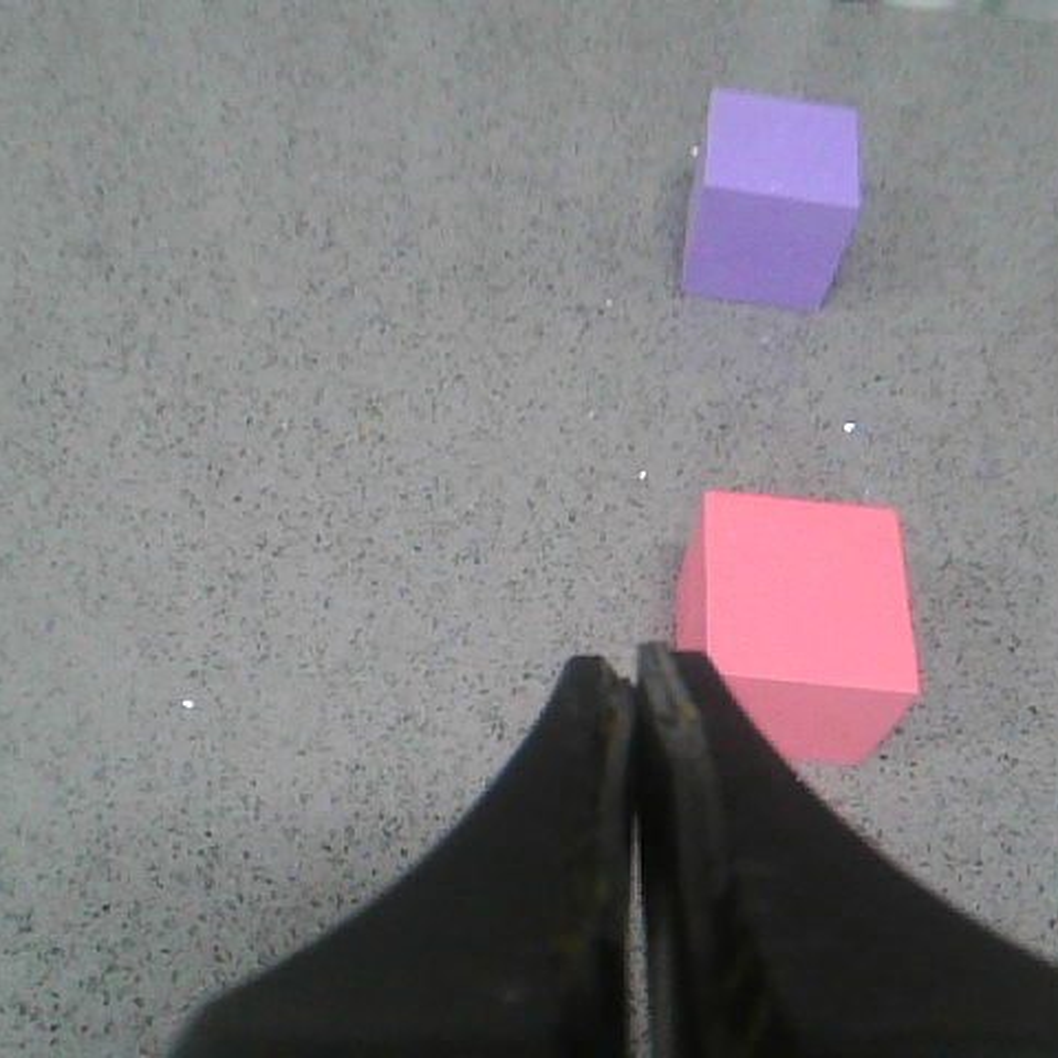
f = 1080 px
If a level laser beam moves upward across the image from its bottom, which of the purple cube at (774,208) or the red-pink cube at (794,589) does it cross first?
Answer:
the red-pink cube
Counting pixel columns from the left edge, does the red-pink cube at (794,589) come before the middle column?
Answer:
no
